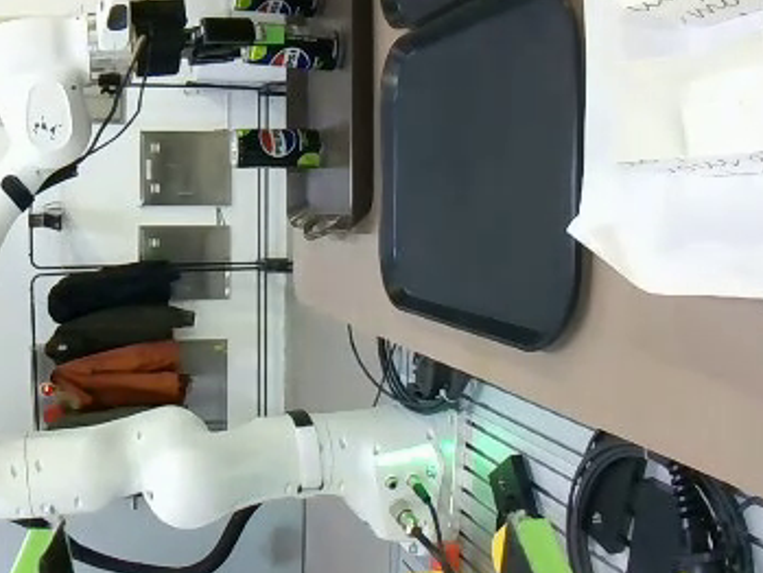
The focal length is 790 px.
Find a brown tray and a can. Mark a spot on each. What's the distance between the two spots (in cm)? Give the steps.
Brown tray: pixel (326, 101), depth ≈ 98.6 cm
Can: pixel (259, 147), depth ≈ 97.8 cm
Difference in the image plane ≈ 10.7 cm
Depth difference = 98.6 - 97.8 = 0.8 cm
Total distance = sqrt(difference in the image plane^2 + depth difference^2) = sqrt(10.7^2 + 0.8^2) = 10.7 cm
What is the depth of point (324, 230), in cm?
98.7
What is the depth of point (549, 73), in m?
0.51
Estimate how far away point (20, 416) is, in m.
4.10
